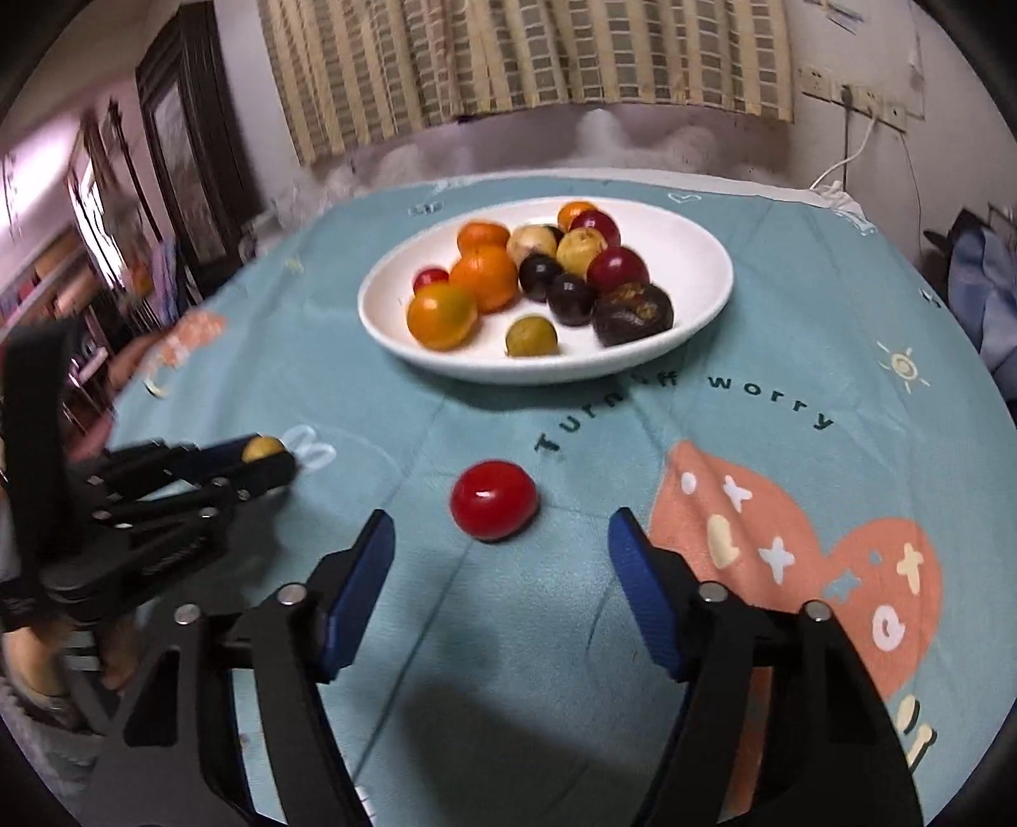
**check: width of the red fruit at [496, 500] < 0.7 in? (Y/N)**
N

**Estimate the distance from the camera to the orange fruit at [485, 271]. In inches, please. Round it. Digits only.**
9

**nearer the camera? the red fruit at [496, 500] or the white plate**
red fruit

